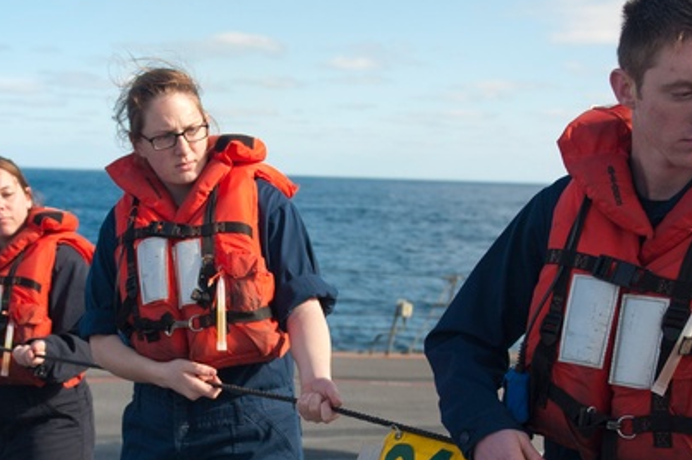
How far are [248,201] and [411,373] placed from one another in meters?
10.8

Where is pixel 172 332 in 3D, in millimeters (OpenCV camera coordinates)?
(-505, 297, 3429)

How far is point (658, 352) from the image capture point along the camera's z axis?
256cm

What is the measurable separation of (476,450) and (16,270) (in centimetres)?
252

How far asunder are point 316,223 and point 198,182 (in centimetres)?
7677

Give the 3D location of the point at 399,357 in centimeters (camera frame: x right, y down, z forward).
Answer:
(70, 169, 1568)

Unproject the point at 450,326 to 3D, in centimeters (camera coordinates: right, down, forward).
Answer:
(25, 24, 292)

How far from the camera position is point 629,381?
2583 millimetres

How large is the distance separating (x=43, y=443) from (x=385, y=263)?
1746 inches

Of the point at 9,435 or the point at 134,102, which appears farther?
the point at 9,435

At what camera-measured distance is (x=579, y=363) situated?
2.66m

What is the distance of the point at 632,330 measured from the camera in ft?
8.50

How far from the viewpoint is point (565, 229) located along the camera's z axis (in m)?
2.76

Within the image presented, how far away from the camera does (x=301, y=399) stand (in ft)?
10.6

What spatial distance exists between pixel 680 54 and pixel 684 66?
0.03m

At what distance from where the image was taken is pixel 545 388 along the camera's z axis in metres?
2.74

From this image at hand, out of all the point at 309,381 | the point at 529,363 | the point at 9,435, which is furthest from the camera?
the point at 9,435

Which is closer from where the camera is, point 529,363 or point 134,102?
point 529,363

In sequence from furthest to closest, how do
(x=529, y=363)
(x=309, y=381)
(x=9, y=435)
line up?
1. (x=9, y=435)
2. (x=309, y=381)
3. (x=529, y=363)

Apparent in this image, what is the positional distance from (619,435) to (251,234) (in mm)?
1308

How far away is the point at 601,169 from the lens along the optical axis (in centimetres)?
273

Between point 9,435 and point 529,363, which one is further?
point 9,435

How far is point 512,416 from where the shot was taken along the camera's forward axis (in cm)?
272
